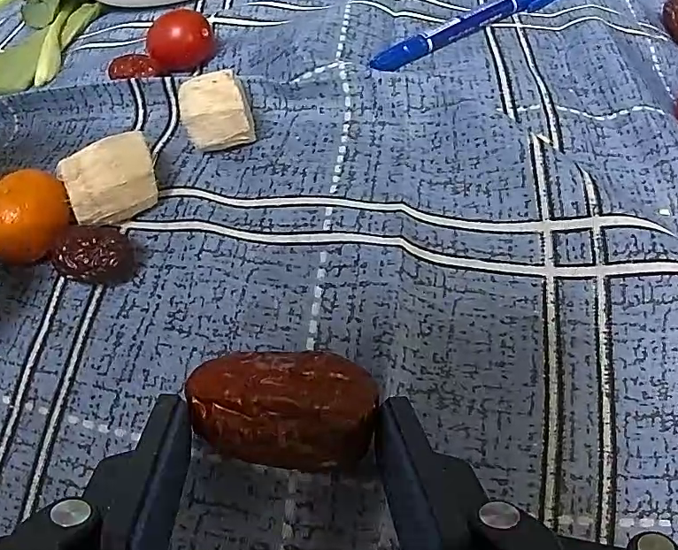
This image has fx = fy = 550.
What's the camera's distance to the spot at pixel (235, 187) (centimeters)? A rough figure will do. 18 cm
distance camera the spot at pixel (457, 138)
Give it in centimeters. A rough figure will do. 19 cm
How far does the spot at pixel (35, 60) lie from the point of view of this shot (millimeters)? 251 mm
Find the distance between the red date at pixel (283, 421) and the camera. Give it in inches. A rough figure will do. 4 in
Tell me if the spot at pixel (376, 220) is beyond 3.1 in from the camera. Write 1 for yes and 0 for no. 1
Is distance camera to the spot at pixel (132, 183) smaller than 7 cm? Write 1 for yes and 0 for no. 0
